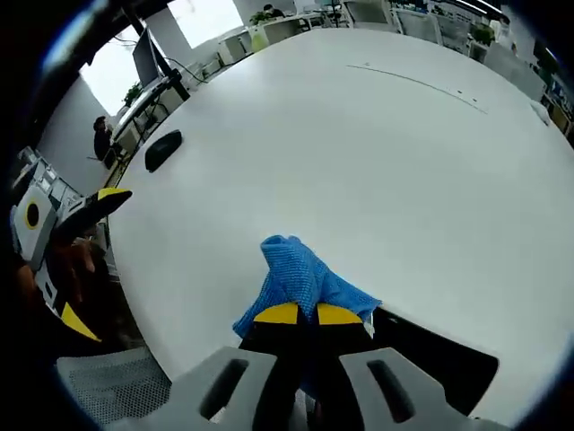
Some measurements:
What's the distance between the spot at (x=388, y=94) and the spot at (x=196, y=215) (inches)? 13.0 in.
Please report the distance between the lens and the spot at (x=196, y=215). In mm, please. 203 mm.
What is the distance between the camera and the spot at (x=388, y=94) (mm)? 228 mm.
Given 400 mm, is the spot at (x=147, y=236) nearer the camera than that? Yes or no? Yes.
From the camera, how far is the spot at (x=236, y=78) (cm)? 41.5 cm.
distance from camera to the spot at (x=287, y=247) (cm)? 11.6 cm.
